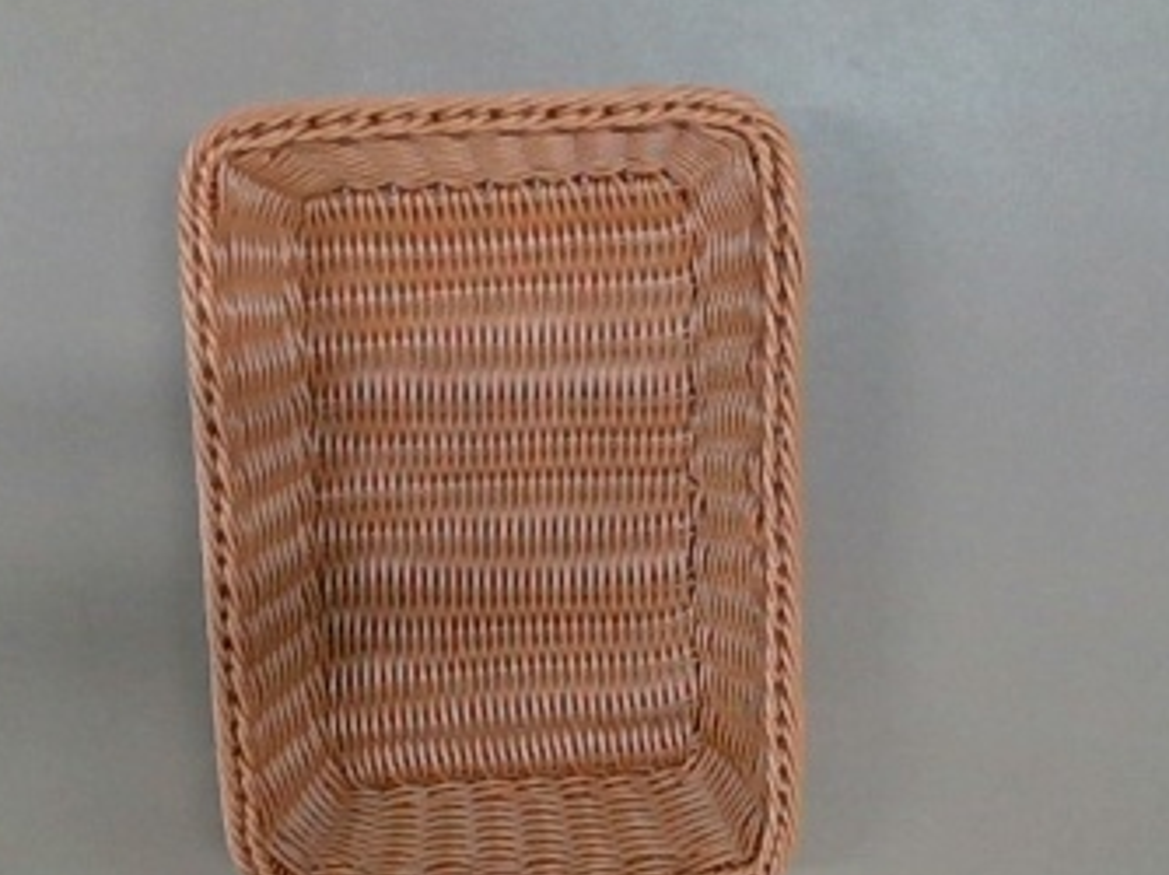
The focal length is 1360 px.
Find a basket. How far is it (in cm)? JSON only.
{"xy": [488, 320], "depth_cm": 59.9}
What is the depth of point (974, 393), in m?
0.601
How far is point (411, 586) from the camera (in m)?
0.623
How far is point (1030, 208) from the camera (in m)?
0.587
